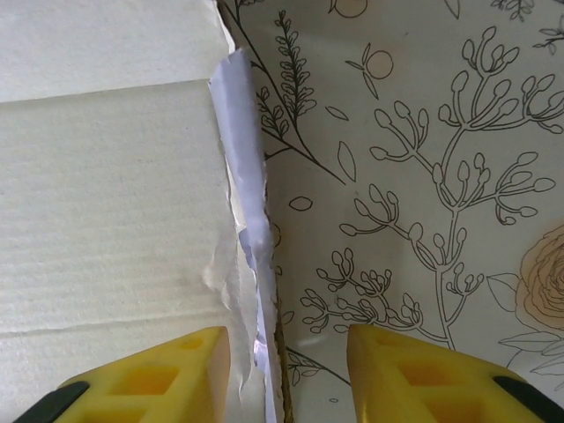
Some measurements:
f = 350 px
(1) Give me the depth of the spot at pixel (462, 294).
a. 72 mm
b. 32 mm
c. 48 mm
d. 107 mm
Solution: d
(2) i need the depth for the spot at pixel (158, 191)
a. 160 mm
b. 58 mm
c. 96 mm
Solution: c
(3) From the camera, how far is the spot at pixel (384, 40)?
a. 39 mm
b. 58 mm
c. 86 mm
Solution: c
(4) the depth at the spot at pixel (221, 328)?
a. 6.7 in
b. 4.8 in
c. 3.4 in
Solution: c
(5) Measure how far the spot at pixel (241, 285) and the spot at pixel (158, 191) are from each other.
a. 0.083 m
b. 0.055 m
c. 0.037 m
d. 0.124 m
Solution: c
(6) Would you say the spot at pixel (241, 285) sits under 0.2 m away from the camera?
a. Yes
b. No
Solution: a
